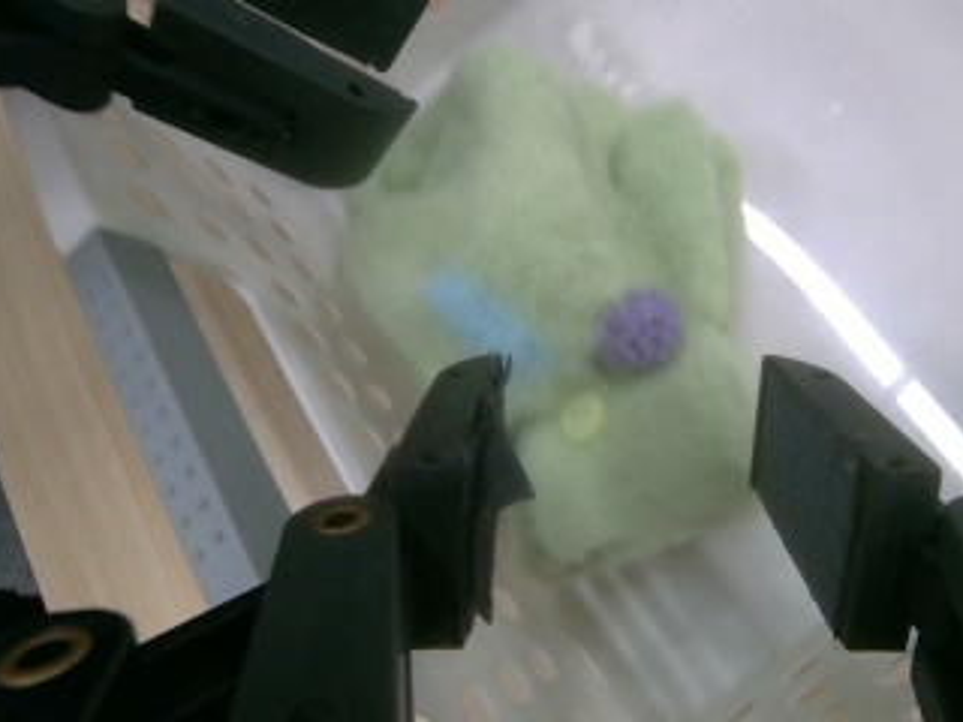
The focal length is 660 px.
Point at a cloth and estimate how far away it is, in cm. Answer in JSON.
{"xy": [567, 227], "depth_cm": 12.0}
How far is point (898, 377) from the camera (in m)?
0.152
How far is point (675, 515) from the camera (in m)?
0.121
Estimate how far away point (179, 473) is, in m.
0.104
